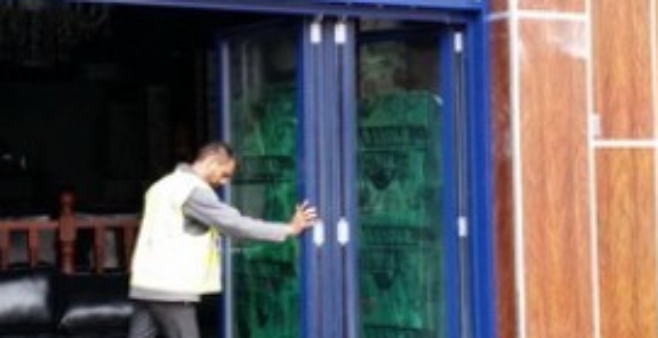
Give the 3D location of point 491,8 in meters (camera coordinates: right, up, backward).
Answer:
(0.83, 0.82, -7.26)

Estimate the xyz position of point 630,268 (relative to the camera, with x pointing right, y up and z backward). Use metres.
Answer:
(1.61, -0.53, -7.85)

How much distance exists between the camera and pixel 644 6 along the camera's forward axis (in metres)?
7.95

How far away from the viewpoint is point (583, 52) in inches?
291

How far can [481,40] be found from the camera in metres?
7.27

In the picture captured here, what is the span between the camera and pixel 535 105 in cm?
721

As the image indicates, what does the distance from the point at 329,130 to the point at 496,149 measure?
0.91 meters

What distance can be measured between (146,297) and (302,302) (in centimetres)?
77

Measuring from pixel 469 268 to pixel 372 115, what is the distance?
0.94 m

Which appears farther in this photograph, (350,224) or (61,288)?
(61,288)

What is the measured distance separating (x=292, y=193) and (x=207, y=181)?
1.54 feet

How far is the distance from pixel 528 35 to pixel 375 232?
130cm

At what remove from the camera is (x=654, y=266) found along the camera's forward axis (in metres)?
7.96

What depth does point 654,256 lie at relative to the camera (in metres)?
7.96

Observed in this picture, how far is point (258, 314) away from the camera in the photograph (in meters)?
7.42

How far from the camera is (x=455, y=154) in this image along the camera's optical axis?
24.1ft

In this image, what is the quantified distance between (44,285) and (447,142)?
102 inches

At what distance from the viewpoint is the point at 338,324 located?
22.8 feet

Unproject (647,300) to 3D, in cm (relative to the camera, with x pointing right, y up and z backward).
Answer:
(171, -70, -791)
